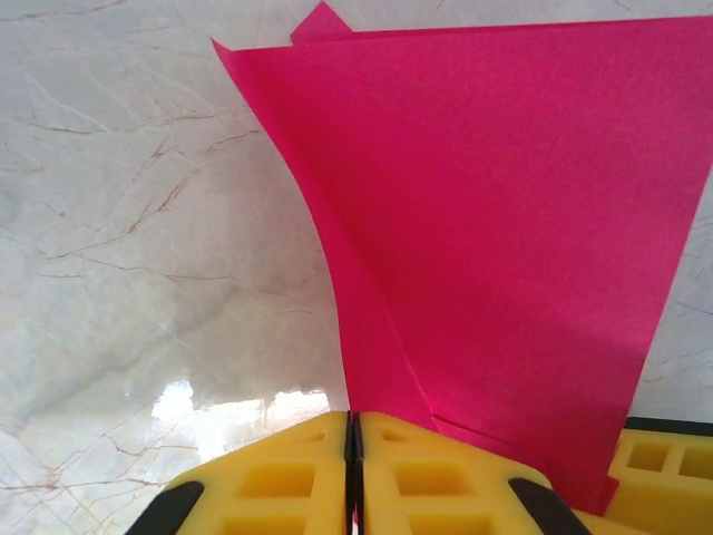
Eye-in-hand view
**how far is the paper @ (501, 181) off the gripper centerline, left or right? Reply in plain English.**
Just about 3.8 cm right.

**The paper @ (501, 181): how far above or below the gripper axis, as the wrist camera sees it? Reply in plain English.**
4.4 cm up in the wrist view.

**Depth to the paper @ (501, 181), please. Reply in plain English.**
About 11.0 cm.

